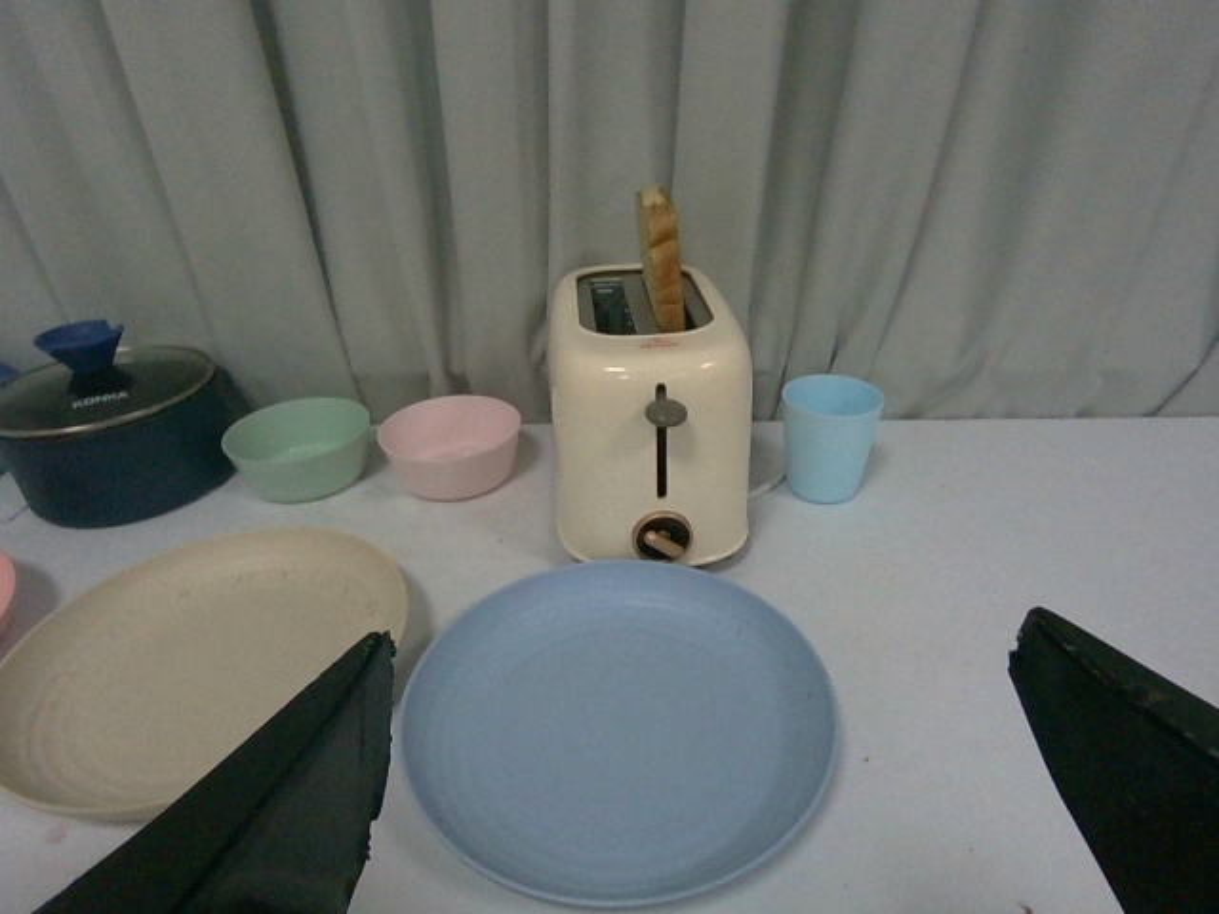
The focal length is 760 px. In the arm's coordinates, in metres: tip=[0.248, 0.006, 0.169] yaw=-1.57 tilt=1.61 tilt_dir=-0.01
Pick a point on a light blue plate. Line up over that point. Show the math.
Light blue plate: pixel (621, 726)
Spot straight below the gripper: below the picture
Error right in the picture ≈ -0.009 m
Error up in the picture ≈ 0.218 m
Picture right, in the arm's axes = (cos(yaw), sin(yaw)) = (cos(-1.57), sin(-1.57)) = (0.001, -1.000)
Picture up, in the arm's axes = (-sin(yaw), cos(yaw)) = (1.000, 0.001)
Move = error right * picture right + error up * picture up = -0.009 * (0.001, -1.000) + 0.218 * (1.000, 0.001) = (0.218, 0.009) m
Target = tip + move = (0.248, 0.006) + (0.218, 0.009) = (0.466, 0.015) m
Distance to move = sqrt(0.218^2 + 0.009^2) = 0.218 m
Lined up before moving (within 0.02 m)? 0.218 >= 0.02, so no
